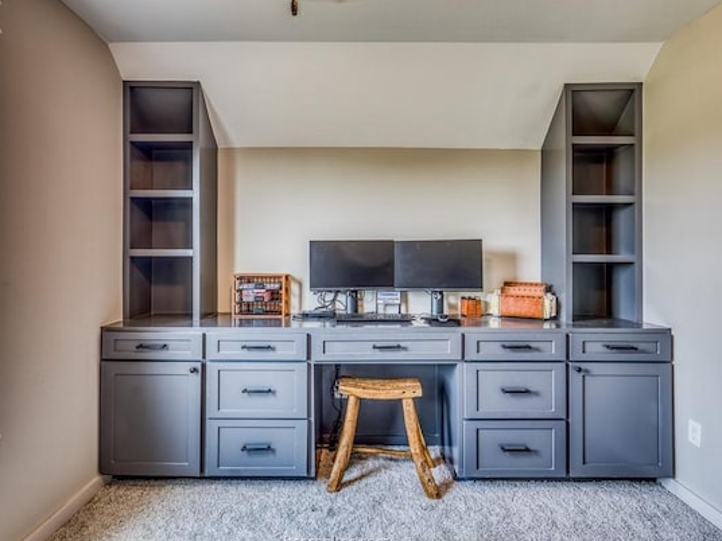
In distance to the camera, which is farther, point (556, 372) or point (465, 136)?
point (465, 136)

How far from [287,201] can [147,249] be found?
0.97 meters

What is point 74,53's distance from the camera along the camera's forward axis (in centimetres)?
178

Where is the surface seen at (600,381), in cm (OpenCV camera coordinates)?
(129, 61, 212)

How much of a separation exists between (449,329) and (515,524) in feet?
3.12

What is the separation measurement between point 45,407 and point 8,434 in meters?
0.18

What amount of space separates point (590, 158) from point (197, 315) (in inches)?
111

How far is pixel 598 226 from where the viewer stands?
8.73 ft

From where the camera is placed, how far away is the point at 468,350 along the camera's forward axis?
2.09 metres

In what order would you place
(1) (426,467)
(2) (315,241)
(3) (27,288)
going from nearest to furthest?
(3) (27,288), (1) (426,467), (2) (315,241)

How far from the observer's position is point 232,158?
8.50ft

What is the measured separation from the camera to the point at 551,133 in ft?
8.33

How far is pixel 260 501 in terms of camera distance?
1873mm

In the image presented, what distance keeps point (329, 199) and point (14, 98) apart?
1708mm

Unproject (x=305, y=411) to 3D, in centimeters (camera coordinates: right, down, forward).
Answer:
(-31, 77, 201)

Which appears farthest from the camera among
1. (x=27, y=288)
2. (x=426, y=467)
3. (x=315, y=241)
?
(x=315, y=241)

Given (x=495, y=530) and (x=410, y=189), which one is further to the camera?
(x=410, y=189)

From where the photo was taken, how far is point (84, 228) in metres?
1.84

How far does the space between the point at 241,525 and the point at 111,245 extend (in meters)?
1.64

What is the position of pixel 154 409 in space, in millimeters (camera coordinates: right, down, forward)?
(-1137, 763, 1955)

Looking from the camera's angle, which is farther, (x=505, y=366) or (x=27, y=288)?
(x=505, y=366)

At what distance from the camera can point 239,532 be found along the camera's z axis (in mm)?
1659

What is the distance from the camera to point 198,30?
6.36ft
